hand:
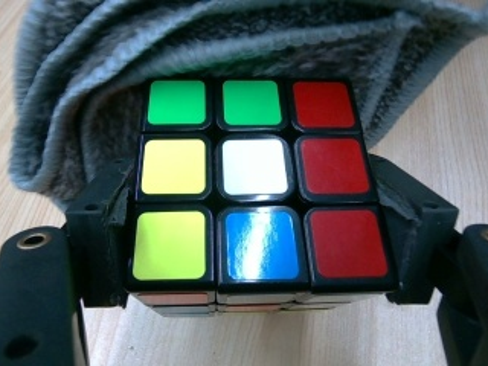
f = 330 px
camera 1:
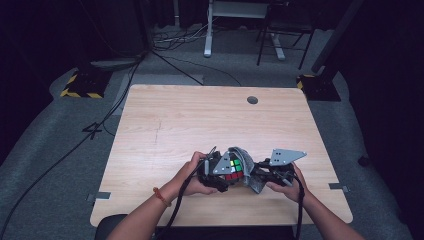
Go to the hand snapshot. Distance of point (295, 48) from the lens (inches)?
Around 4.1 in.
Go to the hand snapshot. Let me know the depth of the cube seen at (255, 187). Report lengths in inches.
Around 3.3 in.
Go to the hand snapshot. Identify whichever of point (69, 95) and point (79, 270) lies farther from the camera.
Point (69, 95).
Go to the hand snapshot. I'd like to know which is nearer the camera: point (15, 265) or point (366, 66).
Point (15, 265).
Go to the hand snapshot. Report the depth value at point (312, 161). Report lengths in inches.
Around 3.5 in.
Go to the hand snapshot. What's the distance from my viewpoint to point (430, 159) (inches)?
Around 7.5 in.
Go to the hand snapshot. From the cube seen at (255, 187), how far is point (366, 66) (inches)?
Around 2.1 in.
